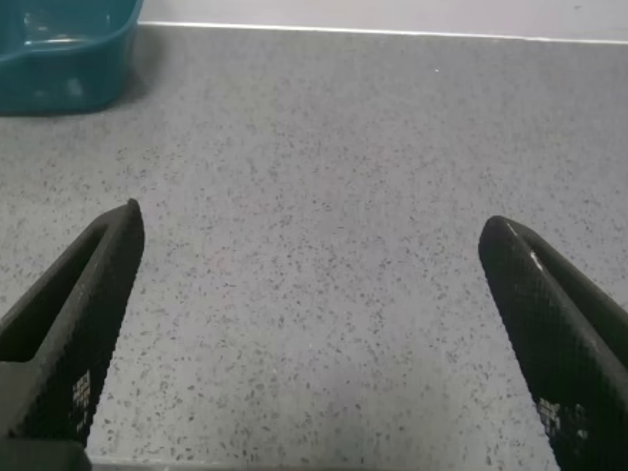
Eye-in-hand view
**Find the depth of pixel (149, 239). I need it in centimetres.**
About 34.6 centimetres

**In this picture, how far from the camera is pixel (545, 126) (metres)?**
About 0.485 metres

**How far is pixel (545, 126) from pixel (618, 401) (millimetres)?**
About 468 millimetres

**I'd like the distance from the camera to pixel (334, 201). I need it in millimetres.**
About 387 millimetres

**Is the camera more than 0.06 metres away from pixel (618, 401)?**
Yes

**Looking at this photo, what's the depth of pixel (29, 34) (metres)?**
About 0.533 metres

